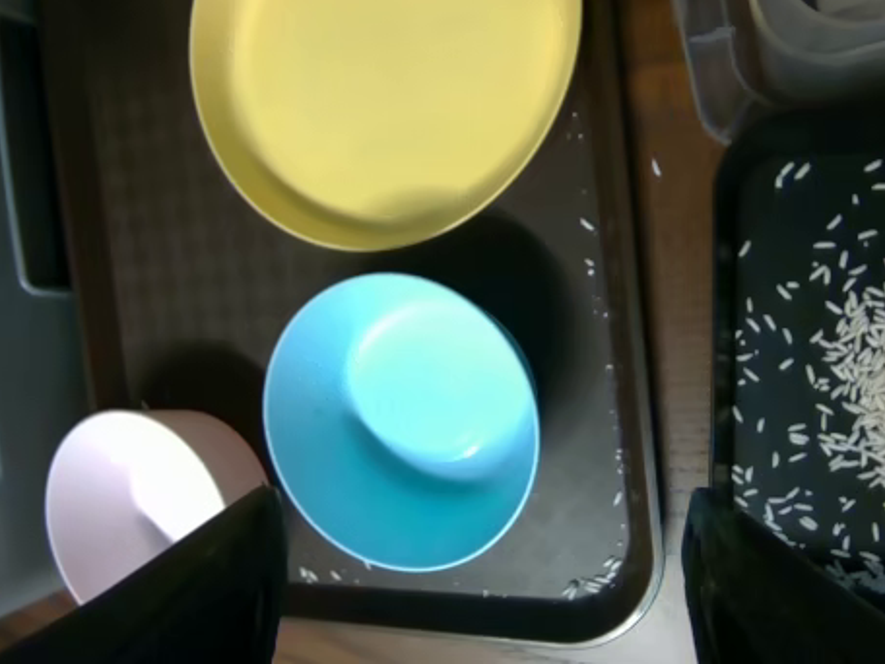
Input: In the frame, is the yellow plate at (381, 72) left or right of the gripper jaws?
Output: left
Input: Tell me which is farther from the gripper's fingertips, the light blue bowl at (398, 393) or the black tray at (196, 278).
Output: black tray
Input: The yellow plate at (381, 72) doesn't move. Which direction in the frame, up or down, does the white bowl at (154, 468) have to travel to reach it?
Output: up
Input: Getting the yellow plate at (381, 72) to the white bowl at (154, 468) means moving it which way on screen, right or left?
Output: left
